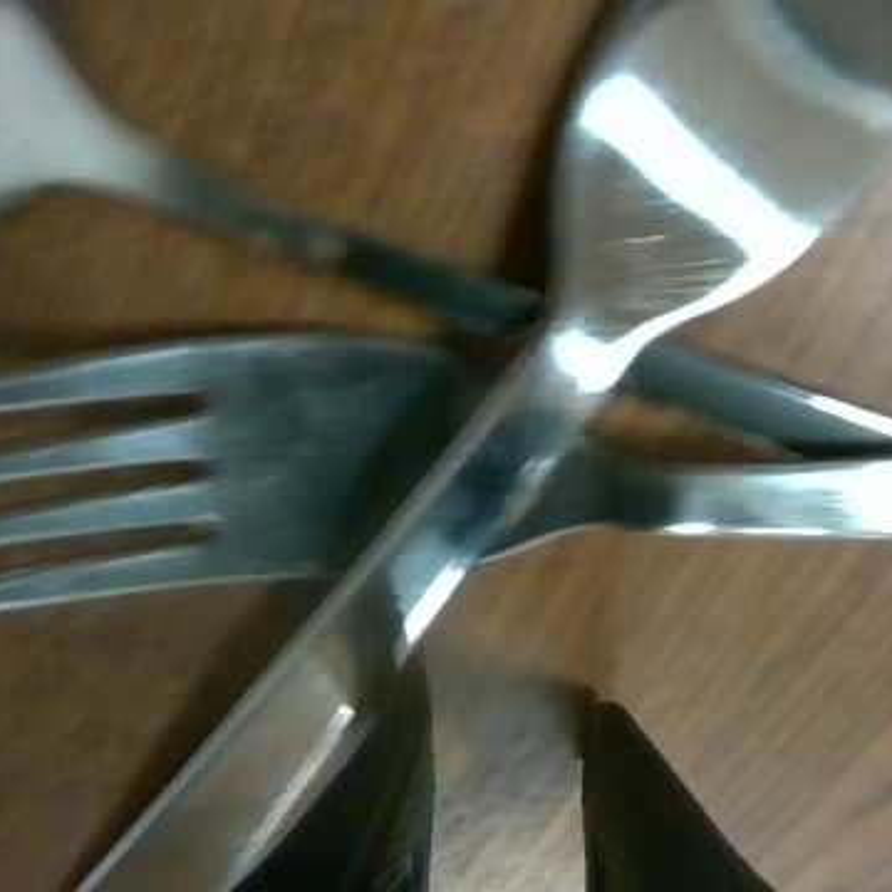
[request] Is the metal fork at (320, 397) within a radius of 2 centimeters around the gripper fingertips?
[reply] No.
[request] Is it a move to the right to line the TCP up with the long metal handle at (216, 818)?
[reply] No.
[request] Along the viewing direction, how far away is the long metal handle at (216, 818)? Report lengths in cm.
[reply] The depth is 10 centimeters.
